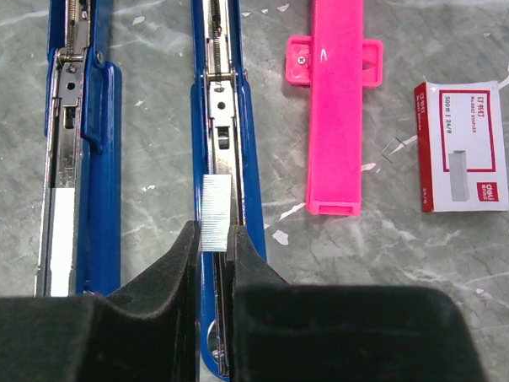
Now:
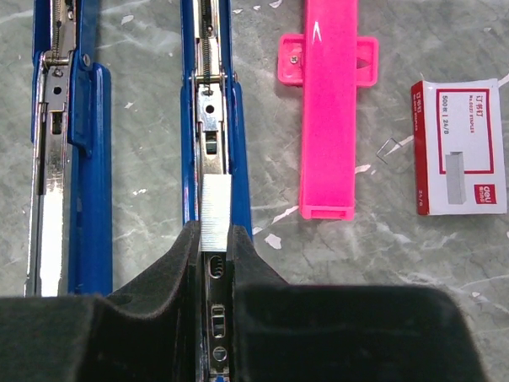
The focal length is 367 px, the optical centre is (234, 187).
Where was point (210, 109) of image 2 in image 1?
[221, 105]
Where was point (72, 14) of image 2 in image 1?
[86, 14]
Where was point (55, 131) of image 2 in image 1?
[68, 126]
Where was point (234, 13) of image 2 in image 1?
[243, 15]
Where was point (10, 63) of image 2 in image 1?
[22, 61]
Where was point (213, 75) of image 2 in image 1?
[224, 73]
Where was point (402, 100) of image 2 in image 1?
[405, 101]
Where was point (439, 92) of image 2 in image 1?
[442, 93]
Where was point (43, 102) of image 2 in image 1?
[56, 97]
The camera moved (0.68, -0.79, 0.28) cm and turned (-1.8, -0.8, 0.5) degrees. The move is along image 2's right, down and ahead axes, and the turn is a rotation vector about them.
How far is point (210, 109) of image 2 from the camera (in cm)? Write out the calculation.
In image 1: (221, 105)
Lens distortion: small
Without the rotation = (221, 105) rotated by (1.8, 0.8, -0.5) degrees = (225, 93)
Disparity in y = 93 - 109 = -16 px
Pixels from centre = 93 - 187 = -94 px
Depth = (focal length * move down - pixels from centre * move ahead) / disparity = (367 * (-0.79) - (-94) * 0.28) / (-16) = (-289.93 - (-26.32)) / (-16) = -263.61 / (-16) = 16.5 cm
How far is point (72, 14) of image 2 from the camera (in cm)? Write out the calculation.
In image 1: (86, 14)
Lens distortion: small
Without the rotation = (86, 14) rotated by (1.8, 0.8, -0.5) degrees = (88, 2)
Disparity in x = 88 - 72 = 16 px
Pixels from centre = 88 - 234 = -146 px
Depth = (focal length * move right - pixels from centre * move ahead) / disparity = (367 * 0.68 - (-146) * 0.28) / 16 = (249.56 - (-40.88)) / 16 = 290.44 / 16 = 18.2 cm
